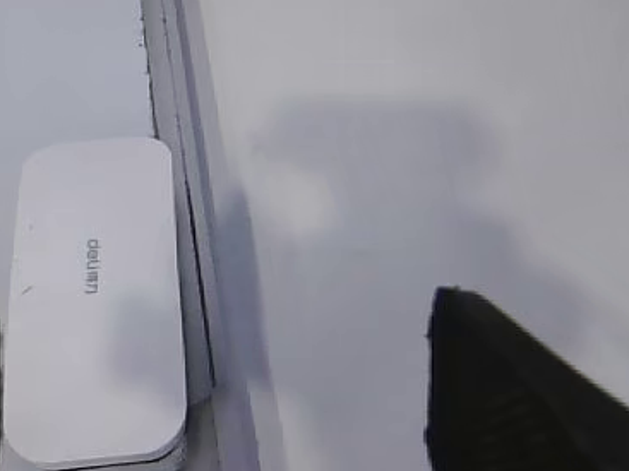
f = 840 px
### Estimate how much forward motion is left before the fingertips draw even with the white eraser.
[a] 9.0 centimeters [b] 15.3 centimeters
b

### Which way is the white eraser from the fingertips, left or right, and how far?
[a] right by 3.9 centimeters [b] left by 3.9 centimeters
b

